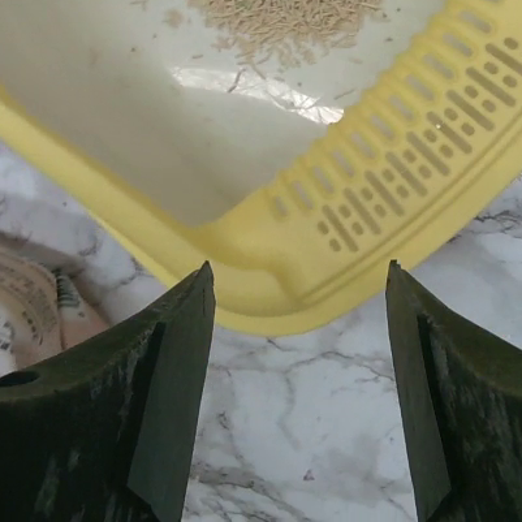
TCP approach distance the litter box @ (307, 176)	3.5 inches
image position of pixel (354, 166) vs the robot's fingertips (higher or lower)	higher
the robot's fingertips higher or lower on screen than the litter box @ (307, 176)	lower
